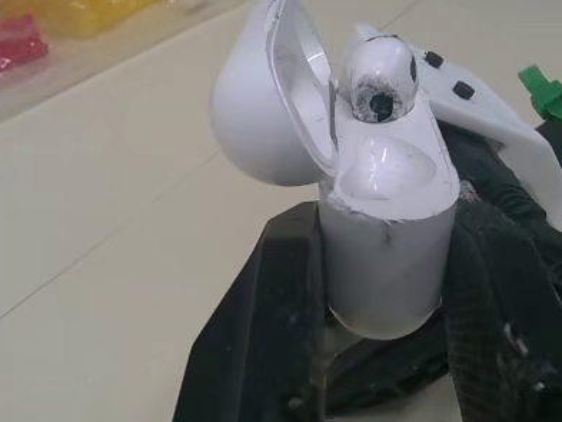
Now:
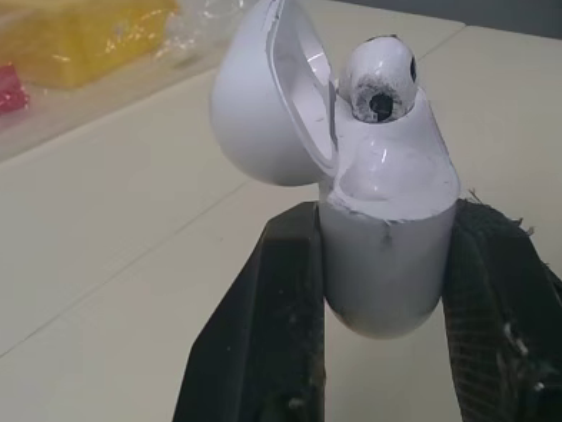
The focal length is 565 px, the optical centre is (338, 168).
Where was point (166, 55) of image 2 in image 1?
[178, 1]
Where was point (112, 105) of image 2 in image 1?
[130, 50]
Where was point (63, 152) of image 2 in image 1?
[90, 95]
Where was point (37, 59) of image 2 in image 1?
[54, 7]
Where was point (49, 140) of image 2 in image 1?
[74, 85]
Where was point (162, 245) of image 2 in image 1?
[196, 172]
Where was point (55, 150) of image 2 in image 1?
[81, 94]
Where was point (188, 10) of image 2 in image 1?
out of view
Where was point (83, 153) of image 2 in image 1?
[109, 95]
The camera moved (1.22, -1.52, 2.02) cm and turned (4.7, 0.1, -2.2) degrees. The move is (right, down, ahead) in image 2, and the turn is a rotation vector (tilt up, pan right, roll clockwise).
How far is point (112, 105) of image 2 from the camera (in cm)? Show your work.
In image 1: (130, 50)
Lens distortion: small
With the camera's turn undone = (130, 50) rotated by (-4.7, -0.1, 2.2) degrees = (136, 90)
Disparity in x = 136 - 112 = 24 px
Pixels from centre = 136 - 338 = -202 px
Depth = (focal length × move right - pixels from centre × move ahead) / disparity = (565 × 1.22 - (-202) × 2.02) / 24 = (689.3 - (-408.04)) / 24 = 1097.34 / 24 = 45.7 cm
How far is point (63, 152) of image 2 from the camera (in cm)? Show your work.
In image 1: (90, 95)
Lens distortion: small
With the camera's turn undone = (90, 95) rotated by (-4.7, -0.1, 2.2) degrees = (93, 132)
Disparity in x = 93 - 63 = 30 px
Pixels from centre = 93 - 338 = -245 px
Depth = (focal length × move right - pixels from centre × move ahead) / disparity = (565 × 1.22 - (-245) × 2.02) / 30 = (689.3 - (-494.9)) / 30 = 1184.2 / 30 = 39.5 cm
